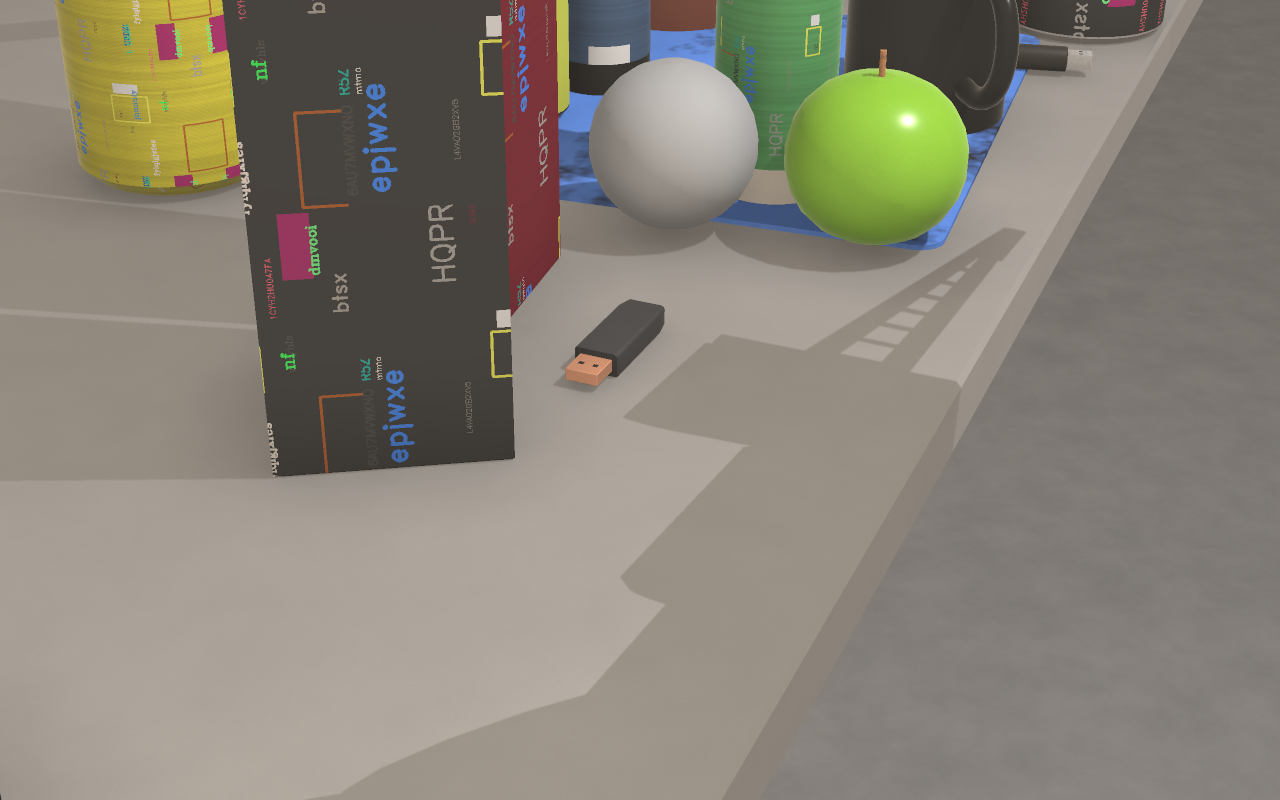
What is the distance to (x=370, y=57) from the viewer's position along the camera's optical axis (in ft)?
1.684

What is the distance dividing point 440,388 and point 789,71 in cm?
23.9

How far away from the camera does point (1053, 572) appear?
1.831m

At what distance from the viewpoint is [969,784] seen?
5.106 feet

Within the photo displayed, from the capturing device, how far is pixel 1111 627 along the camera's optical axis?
1752 millimetres

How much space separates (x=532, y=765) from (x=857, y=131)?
31.5 cm

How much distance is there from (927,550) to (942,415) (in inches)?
50.13

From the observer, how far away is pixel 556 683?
485 millimetres

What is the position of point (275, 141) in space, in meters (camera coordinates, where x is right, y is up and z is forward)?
(-0.103, 0.073, 0.521)

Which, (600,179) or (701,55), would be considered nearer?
(600,179)

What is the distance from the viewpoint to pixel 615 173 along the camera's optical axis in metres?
0.706

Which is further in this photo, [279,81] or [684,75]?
[684,75]

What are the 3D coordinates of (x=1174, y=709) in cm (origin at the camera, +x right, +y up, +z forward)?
(47.7, -27.6, 164.5)

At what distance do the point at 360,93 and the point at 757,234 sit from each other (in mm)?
254

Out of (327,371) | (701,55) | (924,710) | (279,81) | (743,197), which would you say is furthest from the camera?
(924,710)

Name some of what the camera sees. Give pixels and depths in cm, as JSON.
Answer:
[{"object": "plug", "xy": [1052, 58], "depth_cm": 89.8}]

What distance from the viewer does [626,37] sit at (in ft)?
2.821

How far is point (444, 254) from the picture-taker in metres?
0.546
